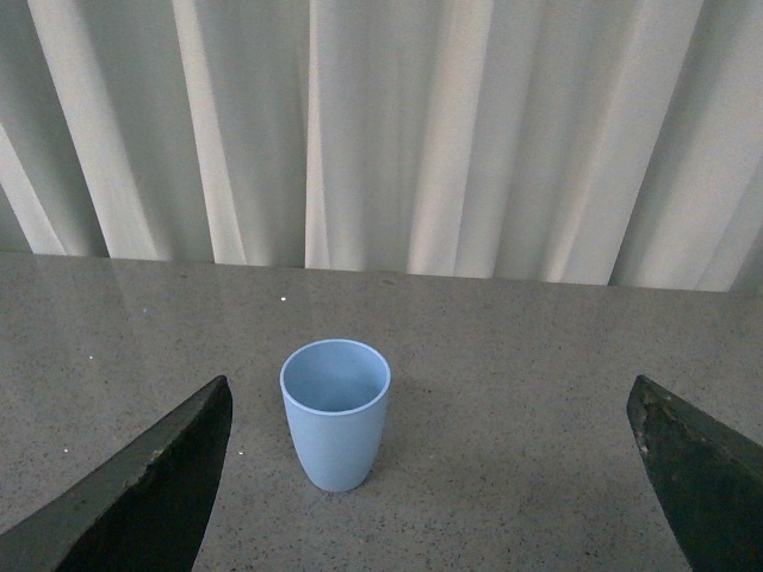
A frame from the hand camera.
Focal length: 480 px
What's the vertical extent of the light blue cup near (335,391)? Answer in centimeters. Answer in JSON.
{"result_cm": 10.3}
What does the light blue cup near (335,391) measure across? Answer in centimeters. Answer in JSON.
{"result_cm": 6.8}
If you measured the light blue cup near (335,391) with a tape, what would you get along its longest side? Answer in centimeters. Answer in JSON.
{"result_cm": 11.9}
